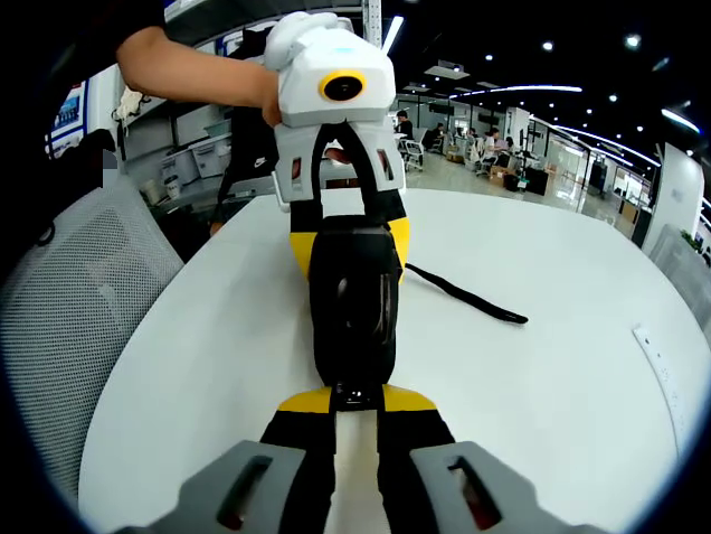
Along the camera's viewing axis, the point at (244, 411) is 11.6 centimeters out.
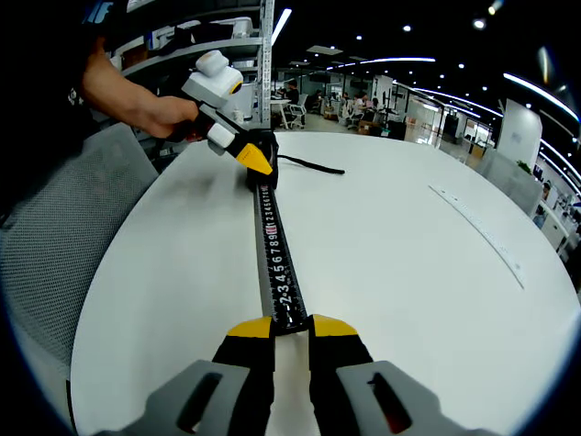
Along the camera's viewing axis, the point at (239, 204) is 25.9 centimeters out.
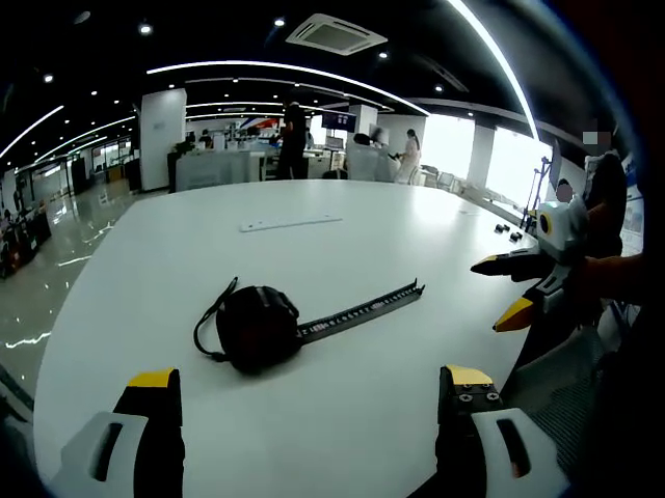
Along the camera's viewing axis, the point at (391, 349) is 25.9 centimeters out.
